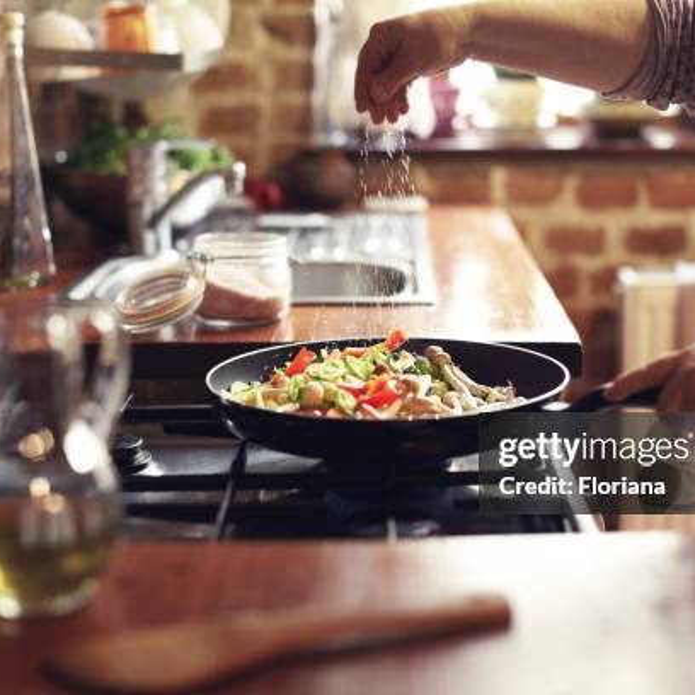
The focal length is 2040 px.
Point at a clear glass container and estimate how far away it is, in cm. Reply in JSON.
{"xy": [40, 460], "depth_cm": 126.2}
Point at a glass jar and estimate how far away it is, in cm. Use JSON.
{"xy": [244, 278], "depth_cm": 206.9}
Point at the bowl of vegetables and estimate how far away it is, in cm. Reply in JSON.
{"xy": [109, 171], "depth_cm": 265.0}
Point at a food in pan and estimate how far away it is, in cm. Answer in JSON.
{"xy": [373, 384], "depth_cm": 161.6}
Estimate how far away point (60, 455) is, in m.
1.261
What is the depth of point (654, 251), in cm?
324.1
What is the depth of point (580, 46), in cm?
186.9
